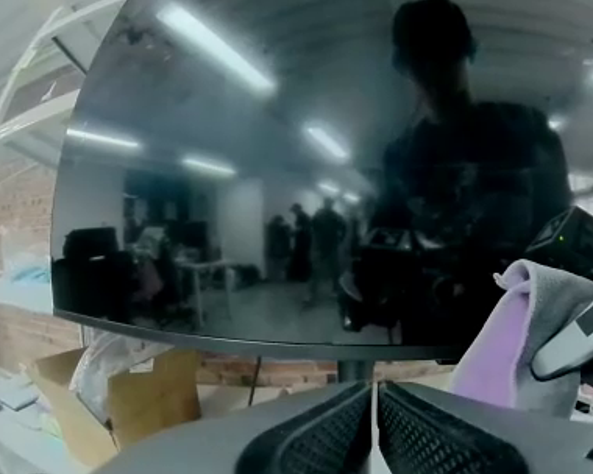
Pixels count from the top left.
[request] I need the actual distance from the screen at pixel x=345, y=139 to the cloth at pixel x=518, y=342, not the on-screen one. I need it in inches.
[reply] 9.0 inches
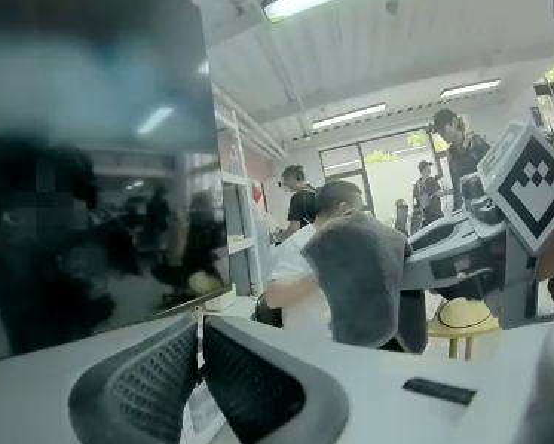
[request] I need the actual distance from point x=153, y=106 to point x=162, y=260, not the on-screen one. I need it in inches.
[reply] 10.7 inches
